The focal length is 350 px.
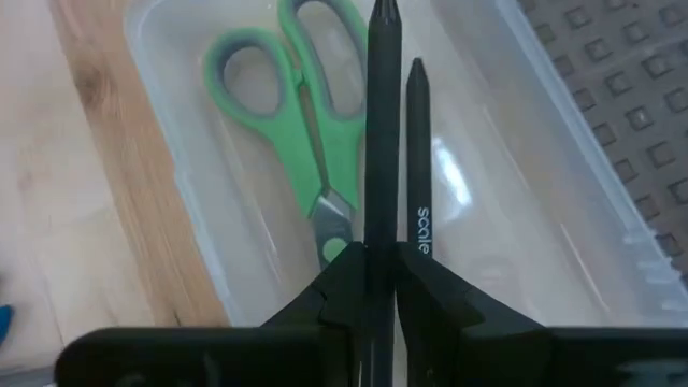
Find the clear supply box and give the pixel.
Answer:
(208, 185)

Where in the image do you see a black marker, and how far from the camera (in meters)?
[384, 129], 0.101 meters

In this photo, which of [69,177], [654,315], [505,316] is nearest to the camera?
[505,316]

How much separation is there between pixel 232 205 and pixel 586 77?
0.165 metres

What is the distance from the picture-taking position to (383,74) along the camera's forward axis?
0.100 meters

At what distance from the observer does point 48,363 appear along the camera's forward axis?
0.158m

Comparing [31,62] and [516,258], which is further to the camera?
[31,62]

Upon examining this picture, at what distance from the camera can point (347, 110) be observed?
153 mm

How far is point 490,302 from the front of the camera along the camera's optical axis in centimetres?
6.8

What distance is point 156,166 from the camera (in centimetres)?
16.5

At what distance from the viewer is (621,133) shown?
14.6cm

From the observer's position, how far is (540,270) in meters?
0.141

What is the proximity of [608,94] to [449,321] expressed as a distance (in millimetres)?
143

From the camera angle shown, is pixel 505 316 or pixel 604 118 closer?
pixel 505 316

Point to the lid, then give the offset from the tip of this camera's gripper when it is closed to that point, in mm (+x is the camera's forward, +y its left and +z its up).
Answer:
[624, 98], offset (38, -108, 60)

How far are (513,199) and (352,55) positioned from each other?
3.67 inches

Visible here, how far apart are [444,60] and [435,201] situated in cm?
6.2

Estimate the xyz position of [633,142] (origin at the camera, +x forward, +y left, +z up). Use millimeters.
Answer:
(145, -121, 22)

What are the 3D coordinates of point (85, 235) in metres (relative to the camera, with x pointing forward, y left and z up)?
(0.163, 0.122, -0.019)

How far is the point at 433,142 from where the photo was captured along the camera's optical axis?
152mm
